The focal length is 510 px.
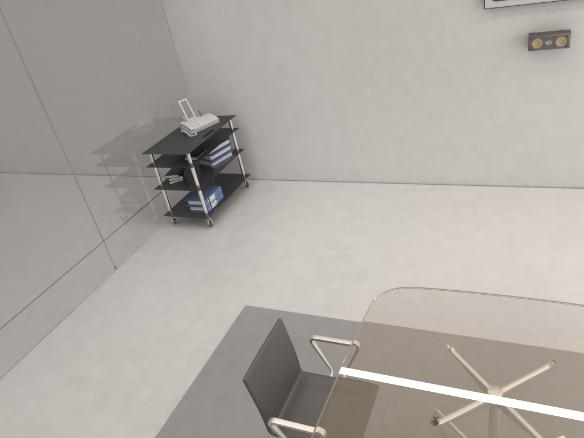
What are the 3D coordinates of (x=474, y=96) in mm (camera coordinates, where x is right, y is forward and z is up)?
(1647, 4557, 1102)

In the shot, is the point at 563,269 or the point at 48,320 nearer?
the point at 563,269

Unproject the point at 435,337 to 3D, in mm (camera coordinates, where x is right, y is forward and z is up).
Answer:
(694, 2449, -573)

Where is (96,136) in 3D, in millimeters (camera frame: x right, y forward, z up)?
(-1764, 4554, 747)

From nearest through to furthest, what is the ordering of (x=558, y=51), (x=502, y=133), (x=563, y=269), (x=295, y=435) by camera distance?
1. (x=295, y=435)
2. (x=563, y=269)
3. (x=558, y=51)
4. (x=502, y=133)

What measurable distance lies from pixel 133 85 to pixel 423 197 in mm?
3051

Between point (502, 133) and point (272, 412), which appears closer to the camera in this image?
point (272, 412)

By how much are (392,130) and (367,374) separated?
10.5 ft

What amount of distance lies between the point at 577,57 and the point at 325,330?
298cm

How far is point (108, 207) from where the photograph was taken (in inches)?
187

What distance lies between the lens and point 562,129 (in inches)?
174

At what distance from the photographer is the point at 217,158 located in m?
5.40

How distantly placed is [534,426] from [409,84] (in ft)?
11.3

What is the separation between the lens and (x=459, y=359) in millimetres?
2308

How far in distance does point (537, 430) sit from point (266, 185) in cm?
427

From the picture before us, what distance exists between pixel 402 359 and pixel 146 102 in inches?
152

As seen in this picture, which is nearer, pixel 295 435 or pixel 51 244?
pixel 295 435

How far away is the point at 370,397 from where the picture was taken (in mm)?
2218

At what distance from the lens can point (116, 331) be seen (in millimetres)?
4084

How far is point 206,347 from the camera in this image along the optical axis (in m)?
3.73

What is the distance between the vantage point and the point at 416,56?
15.0 ft

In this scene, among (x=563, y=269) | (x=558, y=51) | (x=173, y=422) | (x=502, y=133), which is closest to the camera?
(x=173, y=422)

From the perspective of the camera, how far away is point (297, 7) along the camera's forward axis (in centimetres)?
474
